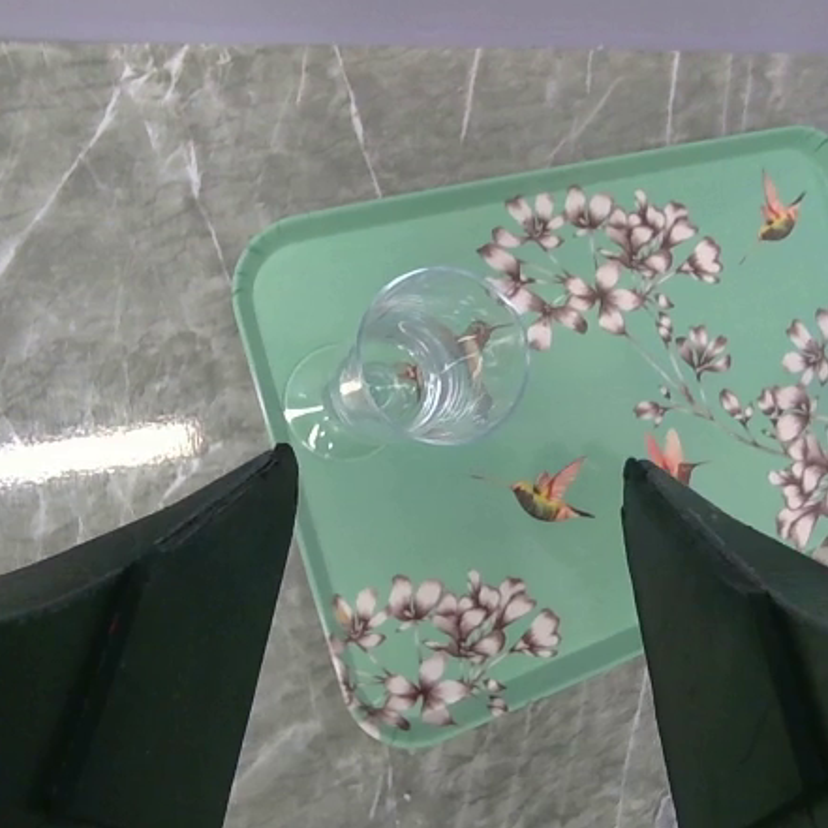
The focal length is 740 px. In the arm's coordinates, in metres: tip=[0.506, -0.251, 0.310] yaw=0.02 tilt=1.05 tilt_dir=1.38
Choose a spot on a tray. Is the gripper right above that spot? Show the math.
Tray: pixel (718, 318)
Going straight down, the gripper lands at: (310, 477)
Gap right in the image ≈ 0.270 m
Gap up in the image ≈ 0.113 m
Image right, in the arm's axes = (cos(yaw), sin(yaw)) = (cos(0.02), sin(0.02)) = (1.000, 0.020)
Image up, in the arm's axes = (-sin(yaw), cos(yaw)) = (-0.020, 1.000)
Move = gap right × image right + gap up × image up = 0.270 × (1.000, 0.020) + 0.113 × (-0.020, 1.000) = (0.268, 0.118) m
New position = tip + move = (0.506, -0.251) + (0.268, 0.118) = (0.774, -0.133) m
Distance to move = √(0.268² + 0.118²) = 0.293 m
Lined up (within 0.02 m)? 0.293 ≥ 0.02, so no
